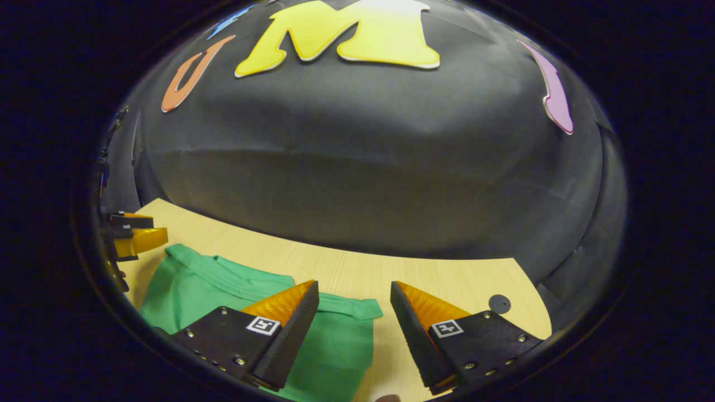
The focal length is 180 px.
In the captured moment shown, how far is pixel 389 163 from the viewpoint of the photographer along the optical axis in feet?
0.775

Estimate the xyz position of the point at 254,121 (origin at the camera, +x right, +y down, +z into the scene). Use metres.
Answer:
(-0.167, -0.153, 0.221)

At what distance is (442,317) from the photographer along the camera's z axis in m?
0.075

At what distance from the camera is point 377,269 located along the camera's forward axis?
10.53 inches

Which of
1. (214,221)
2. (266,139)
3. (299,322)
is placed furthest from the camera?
(214,221)

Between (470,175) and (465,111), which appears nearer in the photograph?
(465,111)

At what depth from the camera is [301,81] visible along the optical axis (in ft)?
0.633

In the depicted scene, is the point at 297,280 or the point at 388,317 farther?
the point at 297,280

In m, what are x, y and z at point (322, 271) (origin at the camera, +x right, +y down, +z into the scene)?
(-0.056, 0.114, 0.252)

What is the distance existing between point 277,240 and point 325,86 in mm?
305

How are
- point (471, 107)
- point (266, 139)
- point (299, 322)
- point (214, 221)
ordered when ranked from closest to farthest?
1. point (299, 322)
2. point (471, 107)
3. point (266, 139)
4. point (214, 221)

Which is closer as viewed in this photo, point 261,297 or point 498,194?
point 261,297

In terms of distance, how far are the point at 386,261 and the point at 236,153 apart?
337mm

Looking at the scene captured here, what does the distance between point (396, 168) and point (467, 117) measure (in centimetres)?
14.1

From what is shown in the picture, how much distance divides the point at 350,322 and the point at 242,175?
0.311 meters

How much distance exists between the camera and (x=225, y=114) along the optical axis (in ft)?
0.702

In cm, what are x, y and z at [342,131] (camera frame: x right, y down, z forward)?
(-2.1, -11.4, 22.1)

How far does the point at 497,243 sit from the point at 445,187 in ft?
0.724

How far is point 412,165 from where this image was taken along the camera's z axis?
0.769 feet

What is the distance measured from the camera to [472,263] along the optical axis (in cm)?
29.2

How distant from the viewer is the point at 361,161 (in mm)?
238

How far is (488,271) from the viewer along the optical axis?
26.9cm

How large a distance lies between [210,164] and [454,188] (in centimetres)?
44.8
